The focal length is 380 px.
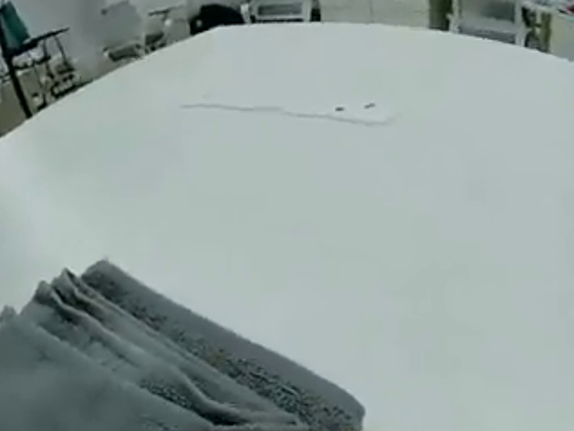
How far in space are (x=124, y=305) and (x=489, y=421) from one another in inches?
7.42

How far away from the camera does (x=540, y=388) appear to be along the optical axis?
146 millimetres

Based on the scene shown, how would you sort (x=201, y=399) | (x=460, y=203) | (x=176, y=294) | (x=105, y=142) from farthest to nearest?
(x=105, y=142), (x=460, y=203), (x=176, y=294), (x=201, y=399)

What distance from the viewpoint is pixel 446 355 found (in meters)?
0.171

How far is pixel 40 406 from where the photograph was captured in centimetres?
13.1

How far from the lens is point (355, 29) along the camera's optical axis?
82.1 cm

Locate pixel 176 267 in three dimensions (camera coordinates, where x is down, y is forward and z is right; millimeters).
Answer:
(33, 245, -73)

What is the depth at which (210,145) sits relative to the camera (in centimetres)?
38.6

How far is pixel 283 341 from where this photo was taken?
19.0 centimetres

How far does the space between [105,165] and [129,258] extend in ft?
0.608

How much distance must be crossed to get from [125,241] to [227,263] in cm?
9.2

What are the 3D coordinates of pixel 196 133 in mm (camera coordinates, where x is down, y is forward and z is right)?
(-95, 418, -100)

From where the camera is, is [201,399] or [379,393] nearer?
[201,399]

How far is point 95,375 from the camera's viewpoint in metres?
0.139

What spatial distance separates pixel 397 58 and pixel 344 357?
551 millimetres

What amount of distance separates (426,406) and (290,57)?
620 mm

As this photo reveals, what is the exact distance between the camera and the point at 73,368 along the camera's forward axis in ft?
0.474

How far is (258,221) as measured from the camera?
0.273m

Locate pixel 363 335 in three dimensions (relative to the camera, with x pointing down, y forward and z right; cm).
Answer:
(6.1, 18.7, 3.9)

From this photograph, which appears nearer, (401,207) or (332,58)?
(401,207)

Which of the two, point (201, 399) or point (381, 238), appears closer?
point (201, 399)

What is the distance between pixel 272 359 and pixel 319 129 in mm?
282

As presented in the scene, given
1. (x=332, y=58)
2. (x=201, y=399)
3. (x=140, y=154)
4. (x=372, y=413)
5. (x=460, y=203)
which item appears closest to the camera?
(x=201, y=399)
